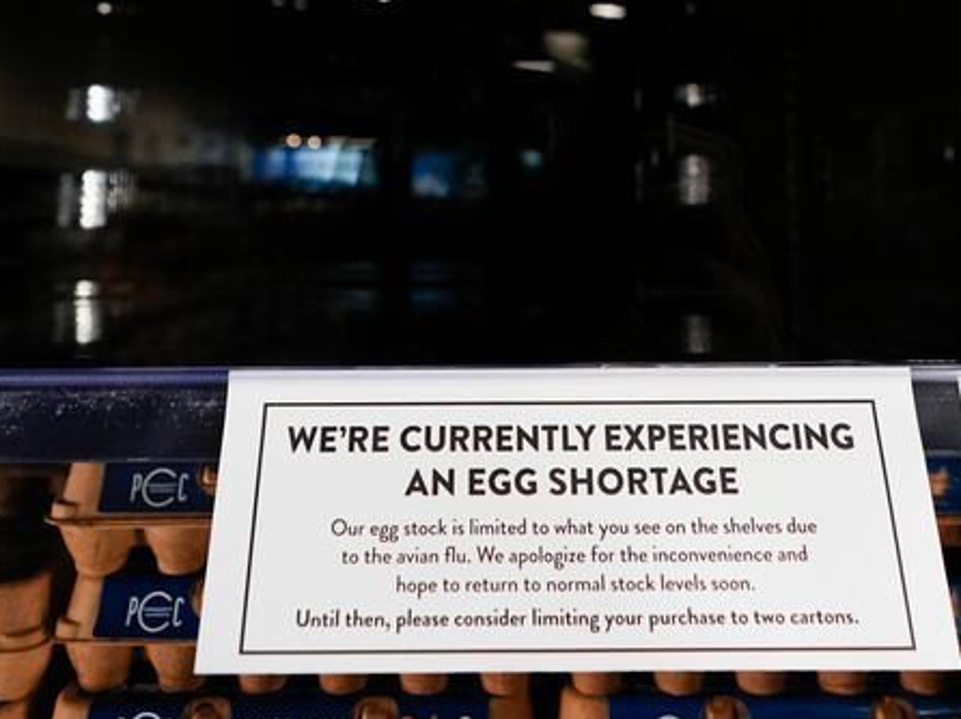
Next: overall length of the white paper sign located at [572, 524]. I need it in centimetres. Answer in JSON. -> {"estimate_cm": 33.3}
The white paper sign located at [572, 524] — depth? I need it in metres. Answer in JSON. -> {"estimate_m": 0.520}
